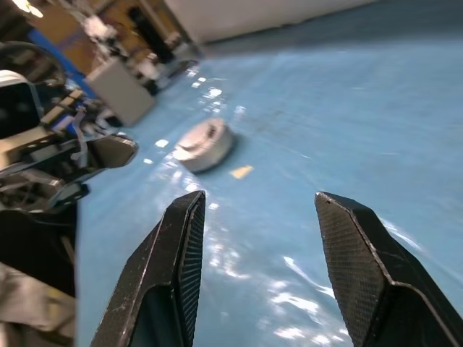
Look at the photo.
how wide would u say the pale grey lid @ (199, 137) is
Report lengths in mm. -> 86 millimeters
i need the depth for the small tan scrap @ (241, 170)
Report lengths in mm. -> 369 millimeters
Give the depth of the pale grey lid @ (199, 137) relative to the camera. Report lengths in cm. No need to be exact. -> 42 centimeters
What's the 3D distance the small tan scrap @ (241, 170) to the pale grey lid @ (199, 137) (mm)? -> 90 millimeters
